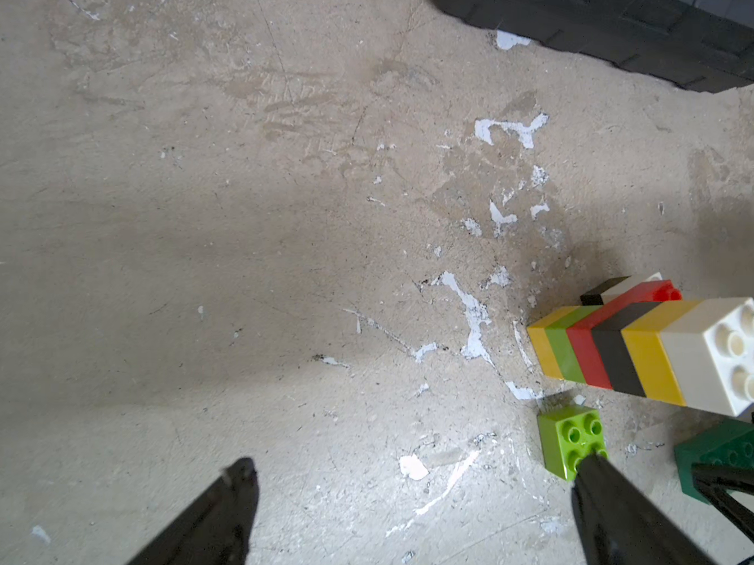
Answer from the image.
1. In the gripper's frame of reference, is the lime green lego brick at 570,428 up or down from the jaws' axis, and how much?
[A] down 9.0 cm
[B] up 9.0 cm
A
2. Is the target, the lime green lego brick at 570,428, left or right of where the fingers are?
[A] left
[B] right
B
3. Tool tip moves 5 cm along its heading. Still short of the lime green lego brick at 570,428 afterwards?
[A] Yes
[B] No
A
